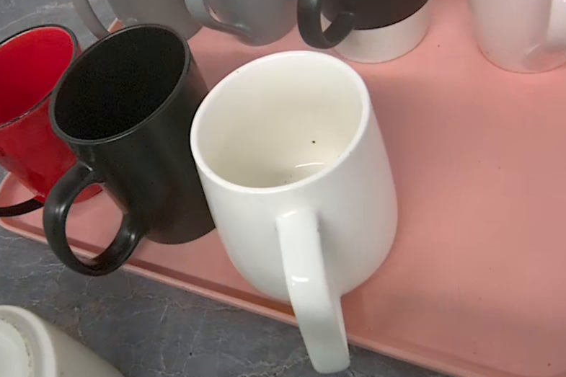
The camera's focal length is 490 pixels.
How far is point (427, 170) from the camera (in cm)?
27.9
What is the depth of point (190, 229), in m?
0.293
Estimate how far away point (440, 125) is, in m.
0.293
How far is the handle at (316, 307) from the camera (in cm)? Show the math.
Real size ≈ 6.4 cm
Opposite edges: (291, 212), (334, 372)
Size in the image = sqrt((334 - 291)^2 + (372 - 212)^2) = 166 px
Depth = focal length * real size / size in the image = 490 * 6.4 / 166 = 18.9 cm
